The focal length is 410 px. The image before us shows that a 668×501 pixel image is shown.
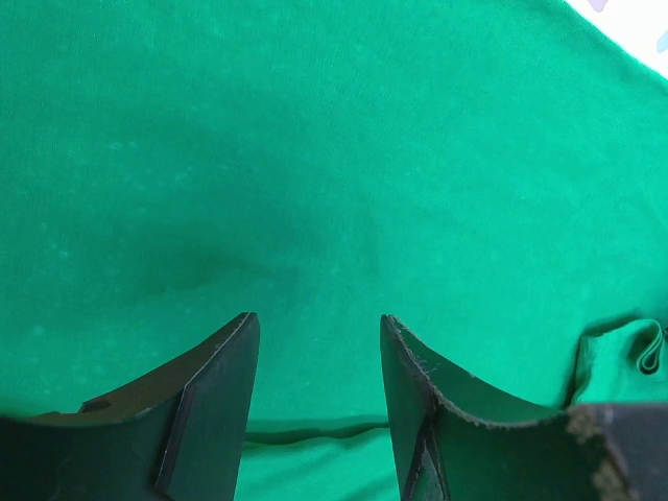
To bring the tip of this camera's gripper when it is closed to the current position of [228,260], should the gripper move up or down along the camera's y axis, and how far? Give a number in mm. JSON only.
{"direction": "up", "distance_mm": 22}

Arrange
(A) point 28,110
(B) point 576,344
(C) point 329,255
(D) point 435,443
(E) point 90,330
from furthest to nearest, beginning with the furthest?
(B) point 576,344 > (C) point 329,255 > (E) point 90,330 > (A) point 28,110 > (D) point 435,443

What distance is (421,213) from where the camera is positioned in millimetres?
202

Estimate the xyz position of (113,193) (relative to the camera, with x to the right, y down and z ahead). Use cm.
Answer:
(-8.0, -2.1, 14.2)

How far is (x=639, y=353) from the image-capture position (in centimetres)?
34.0

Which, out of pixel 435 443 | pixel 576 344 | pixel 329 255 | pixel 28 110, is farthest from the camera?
pixel 576 344

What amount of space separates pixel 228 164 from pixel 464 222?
4.98 inches

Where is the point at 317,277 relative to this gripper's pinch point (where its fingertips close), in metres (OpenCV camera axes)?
(-0.002, -0.014, 0.040)

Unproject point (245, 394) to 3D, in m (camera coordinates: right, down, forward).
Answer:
(-0.029, 0.043, 0.124)

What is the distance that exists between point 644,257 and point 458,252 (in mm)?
186

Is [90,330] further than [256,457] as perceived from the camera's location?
No

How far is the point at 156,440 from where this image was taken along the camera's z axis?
6.3 cm

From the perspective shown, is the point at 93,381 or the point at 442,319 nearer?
the point at 93,381

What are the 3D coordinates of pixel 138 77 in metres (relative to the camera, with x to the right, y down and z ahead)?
(-0.068, -0.059, 0.135)

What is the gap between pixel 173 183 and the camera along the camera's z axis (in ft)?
0.492

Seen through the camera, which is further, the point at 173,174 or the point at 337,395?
the point at 337,395

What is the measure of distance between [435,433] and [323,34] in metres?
0.147

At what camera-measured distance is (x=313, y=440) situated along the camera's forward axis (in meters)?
0.208

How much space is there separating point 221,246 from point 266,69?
0.071 metres

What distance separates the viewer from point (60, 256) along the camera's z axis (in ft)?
0.463

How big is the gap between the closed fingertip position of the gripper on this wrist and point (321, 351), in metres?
0.059

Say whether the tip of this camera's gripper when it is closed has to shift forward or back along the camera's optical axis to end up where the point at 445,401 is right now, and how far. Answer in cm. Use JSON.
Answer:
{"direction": "back", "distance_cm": 7.6}

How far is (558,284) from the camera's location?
10.58 inches

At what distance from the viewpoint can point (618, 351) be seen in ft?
1.056

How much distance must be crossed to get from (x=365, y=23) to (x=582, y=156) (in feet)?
0.524

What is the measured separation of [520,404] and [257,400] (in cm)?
15.0

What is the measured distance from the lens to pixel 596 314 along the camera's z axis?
0.300 meters
